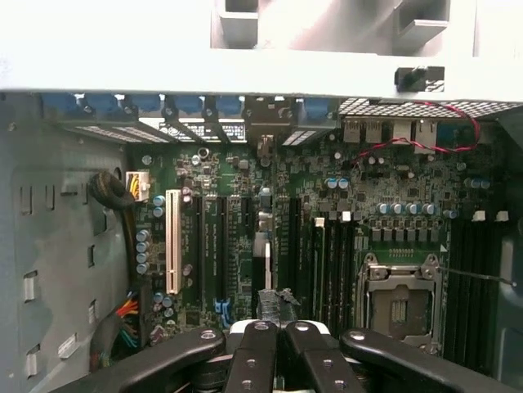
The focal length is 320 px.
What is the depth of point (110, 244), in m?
0.246
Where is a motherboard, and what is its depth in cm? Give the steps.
Pixel: (338, 227)
Endpoints: (137, 233), (452, 236)
Size in the image = √((452 − 137)² + (236 − 233)²) = 315 px
True size ≈ 27.4 cm
Depth = focal length × true size / size in the image = 320 × 27.4 / 315 = 27.8 cm
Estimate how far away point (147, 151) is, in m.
0.271
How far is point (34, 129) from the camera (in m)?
0.158
